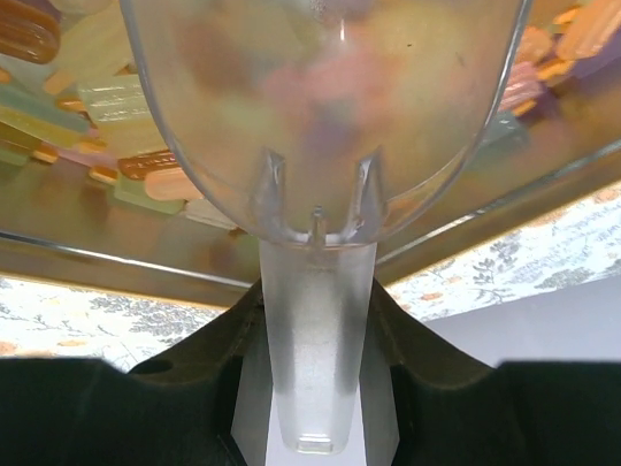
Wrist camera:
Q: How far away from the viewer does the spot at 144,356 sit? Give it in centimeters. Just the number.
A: 42.7
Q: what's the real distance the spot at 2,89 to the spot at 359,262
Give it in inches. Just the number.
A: 4.2
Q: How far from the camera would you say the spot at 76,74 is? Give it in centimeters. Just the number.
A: 12.3
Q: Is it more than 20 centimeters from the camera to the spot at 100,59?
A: nope
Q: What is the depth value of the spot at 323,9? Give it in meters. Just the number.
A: 0.061
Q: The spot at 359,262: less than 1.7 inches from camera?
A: nope
